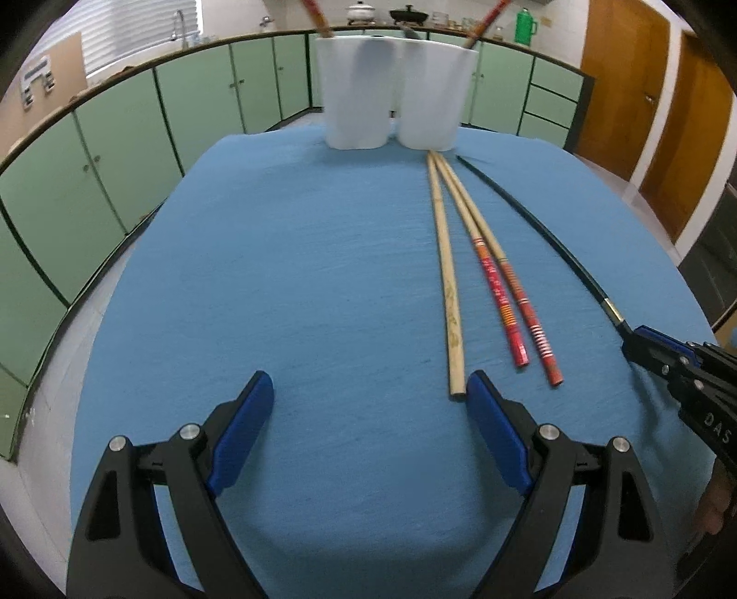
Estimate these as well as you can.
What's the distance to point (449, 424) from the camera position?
10 cm
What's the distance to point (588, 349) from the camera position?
12 cm
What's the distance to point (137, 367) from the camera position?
11 cm
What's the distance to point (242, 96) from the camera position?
120 cm
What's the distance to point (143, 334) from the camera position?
12 cm
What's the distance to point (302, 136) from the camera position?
28 cm
